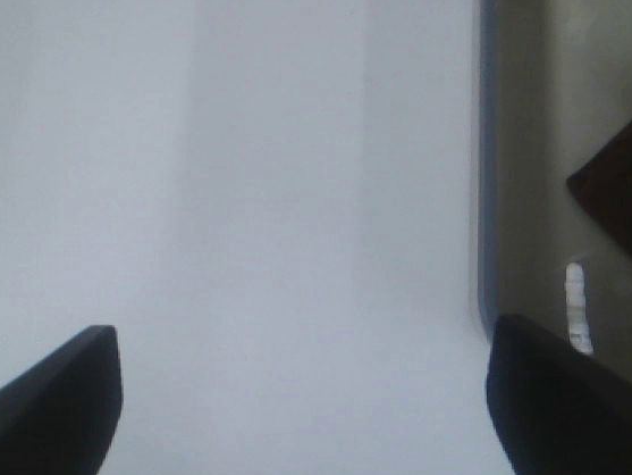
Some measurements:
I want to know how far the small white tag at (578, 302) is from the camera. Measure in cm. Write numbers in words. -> Forty-four centimetres
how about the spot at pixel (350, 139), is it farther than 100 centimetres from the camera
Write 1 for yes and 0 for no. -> 0
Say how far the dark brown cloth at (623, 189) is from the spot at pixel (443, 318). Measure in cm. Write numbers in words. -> Seventeen centimetres
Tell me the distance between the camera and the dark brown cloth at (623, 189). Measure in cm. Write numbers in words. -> Forty-five centimetres
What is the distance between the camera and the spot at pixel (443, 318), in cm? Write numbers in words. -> Forty-five centimetres
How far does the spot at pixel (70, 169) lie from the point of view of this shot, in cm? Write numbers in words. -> Fifty-one centimetres
